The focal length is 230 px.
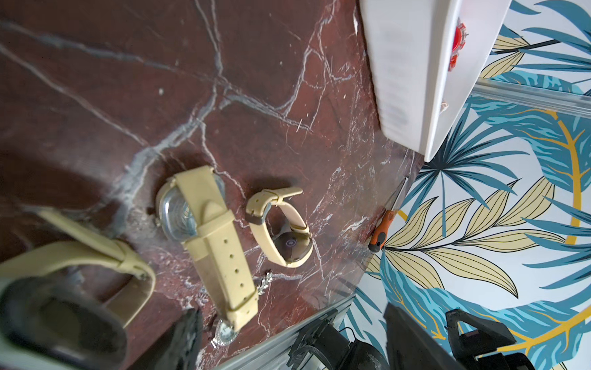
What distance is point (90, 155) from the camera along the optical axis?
0.08 m

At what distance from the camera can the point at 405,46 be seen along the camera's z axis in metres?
0.15

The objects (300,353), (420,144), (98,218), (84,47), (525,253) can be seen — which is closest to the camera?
(84,47)

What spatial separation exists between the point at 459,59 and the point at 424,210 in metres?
0.53

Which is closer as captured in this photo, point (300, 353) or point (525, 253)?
point (300, 353)

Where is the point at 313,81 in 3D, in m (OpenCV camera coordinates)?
(0.013, -0.066, 0.156)

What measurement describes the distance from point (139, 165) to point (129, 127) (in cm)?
1.5

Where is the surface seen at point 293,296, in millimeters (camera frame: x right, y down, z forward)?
(-3, 139, 298)

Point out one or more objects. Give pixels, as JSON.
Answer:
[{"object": "clear round case", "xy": [178, 213]}]

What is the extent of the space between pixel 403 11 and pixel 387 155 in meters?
0.25

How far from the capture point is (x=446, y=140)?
74.6 cm

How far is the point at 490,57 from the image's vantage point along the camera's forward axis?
638 mm

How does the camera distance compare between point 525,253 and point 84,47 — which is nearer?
point 84,47

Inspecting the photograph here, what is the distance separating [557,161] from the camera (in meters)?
0.61

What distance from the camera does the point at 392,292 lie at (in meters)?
0.70

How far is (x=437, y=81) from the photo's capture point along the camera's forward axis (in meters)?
0.15

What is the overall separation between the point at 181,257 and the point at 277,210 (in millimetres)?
79

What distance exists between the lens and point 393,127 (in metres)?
0.25
